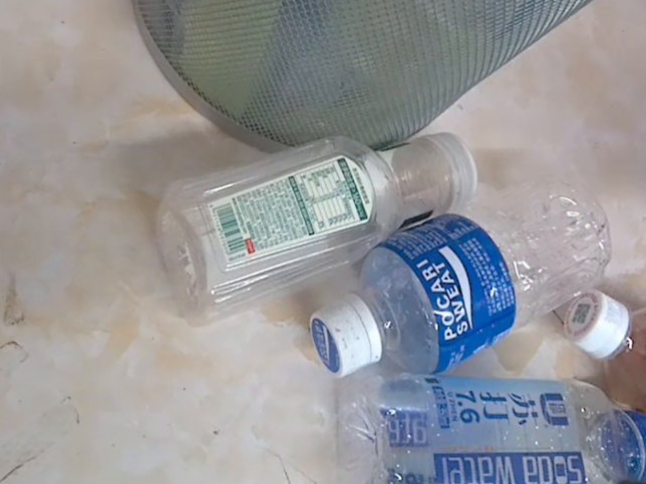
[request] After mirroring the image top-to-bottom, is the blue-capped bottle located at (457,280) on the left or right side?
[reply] right
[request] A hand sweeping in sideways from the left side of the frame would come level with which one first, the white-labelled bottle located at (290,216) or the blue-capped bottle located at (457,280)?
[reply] the white-labelled bottle
